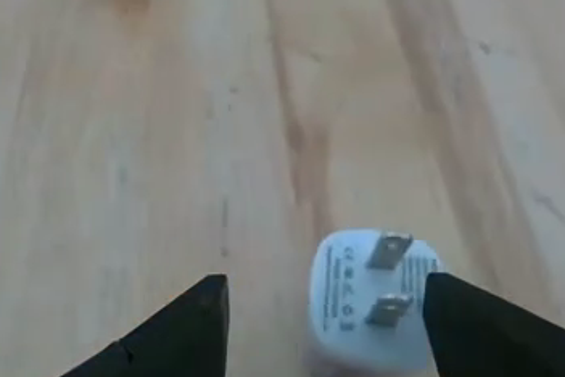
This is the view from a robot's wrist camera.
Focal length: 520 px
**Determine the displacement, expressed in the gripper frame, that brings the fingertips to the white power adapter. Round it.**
1 centimeter right, 0 centimeters up and 0 centimeters forward

